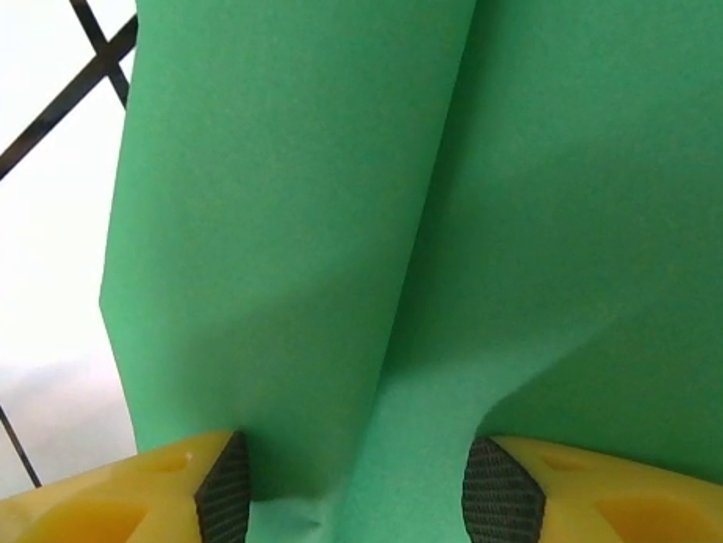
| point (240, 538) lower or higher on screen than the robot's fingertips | lower |
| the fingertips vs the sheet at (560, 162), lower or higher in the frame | lower |
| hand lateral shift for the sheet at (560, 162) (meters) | right by 0.022 |
